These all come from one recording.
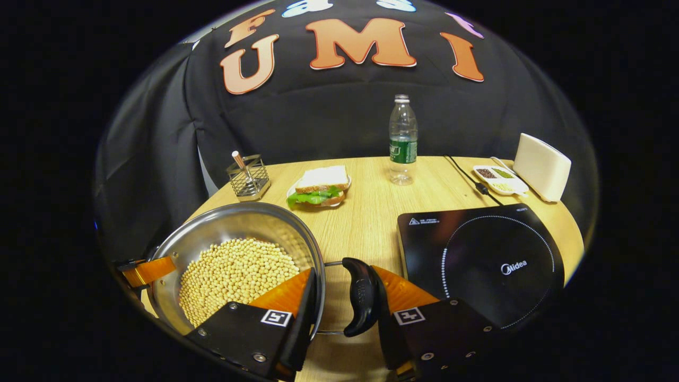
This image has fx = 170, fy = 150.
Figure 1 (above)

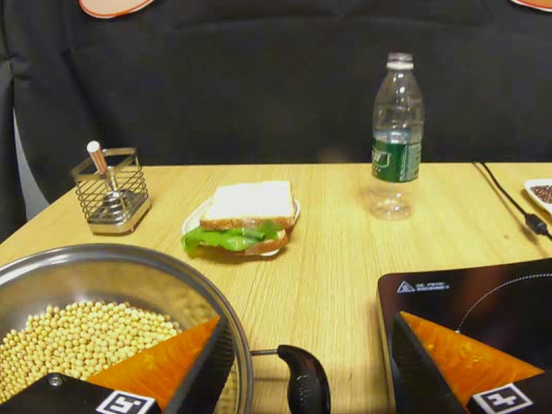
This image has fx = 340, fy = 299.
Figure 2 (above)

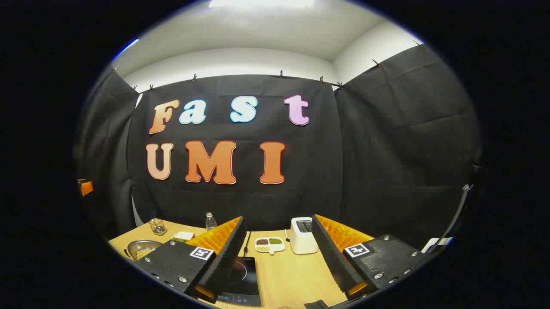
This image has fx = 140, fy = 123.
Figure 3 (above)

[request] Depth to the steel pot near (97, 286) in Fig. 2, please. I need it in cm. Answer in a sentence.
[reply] The steel pot near (97, 286) in Fig. 2 lies at roughly 27.2 cm from the camera.
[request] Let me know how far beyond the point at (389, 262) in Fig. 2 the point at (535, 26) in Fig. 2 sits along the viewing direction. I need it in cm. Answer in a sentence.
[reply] Relative to the point at (389, 262) in Fig. 2, the point at (535, 26) in Fig. 2 is further back by 6.3 cm.
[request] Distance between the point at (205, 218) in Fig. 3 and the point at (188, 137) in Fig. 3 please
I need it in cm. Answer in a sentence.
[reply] The 3D distance between the point at (205, 218) in Fig. 3 and the point at (188, 137) in Fig. 3 comes to 64.0 cm.
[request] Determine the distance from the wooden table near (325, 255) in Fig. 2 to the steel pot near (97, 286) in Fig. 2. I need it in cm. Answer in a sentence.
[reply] distance from the wooden table near (325, 255) in Fig. 2 to the steel pot near (97, 286) in Fig. 2 is roughly 24.6 cm
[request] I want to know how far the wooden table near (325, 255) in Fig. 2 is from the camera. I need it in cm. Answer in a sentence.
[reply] The wooden table near (325, 255) in Fig. 2 has a depth from the camera of 37.1 cm.
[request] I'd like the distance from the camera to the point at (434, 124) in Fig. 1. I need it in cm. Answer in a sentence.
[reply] Measured from the camera, the point at (434, 124) in Fig. 1 is 48.4 cm away.
